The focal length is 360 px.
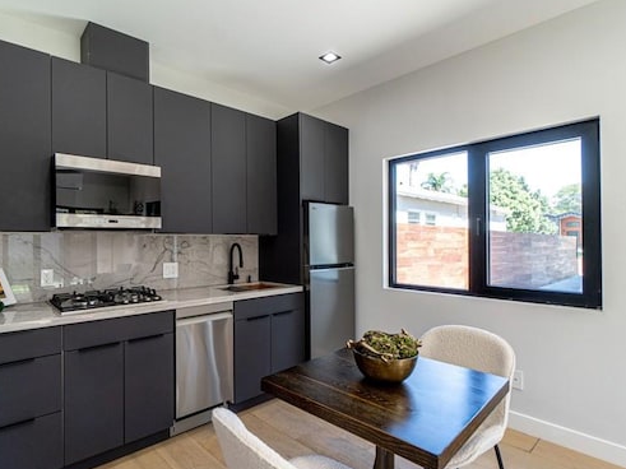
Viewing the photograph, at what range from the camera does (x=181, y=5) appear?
6.97 ft

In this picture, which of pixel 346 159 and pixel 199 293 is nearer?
pixel 199 293

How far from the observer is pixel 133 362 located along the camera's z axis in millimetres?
2064

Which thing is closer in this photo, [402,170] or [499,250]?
[499,250]

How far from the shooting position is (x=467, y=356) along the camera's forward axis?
1889mm

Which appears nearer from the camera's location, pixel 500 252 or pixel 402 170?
pixel 500 252

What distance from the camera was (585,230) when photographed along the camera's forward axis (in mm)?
2233

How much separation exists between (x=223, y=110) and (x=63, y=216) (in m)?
1.41

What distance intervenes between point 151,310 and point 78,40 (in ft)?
6.36

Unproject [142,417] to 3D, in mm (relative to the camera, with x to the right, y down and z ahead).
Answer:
(-1030, 1100, 2096)

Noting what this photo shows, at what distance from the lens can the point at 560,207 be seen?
2351 mm

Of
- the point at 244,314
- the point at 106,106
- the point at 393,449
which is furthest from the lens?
the point at 244,314

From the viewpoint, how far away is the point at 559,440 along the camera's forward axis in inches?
89.7

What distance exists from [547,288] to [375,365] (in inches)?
65.8

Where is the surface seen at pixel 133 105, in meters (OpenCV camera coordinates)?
(-1.18, -0.85, 2.32)

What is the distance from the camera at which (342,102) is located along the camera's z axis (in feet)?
11.8

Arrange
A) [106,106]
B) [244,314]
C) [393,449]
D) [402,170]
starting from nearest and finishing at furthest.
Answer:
[393,449] → [106,106] → [244,314] → [402,170]

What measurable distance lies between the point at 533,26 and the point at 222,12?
2006 mm

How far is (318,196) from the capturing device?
10.4 ft

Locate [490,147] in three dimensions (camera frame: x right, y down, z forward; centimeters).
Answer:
(128, -63, 267)

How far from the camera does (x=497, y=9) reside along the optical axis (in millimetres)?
2242

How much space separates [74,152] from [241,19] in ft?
4.31

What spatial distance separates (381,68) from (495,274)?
184 centimetres
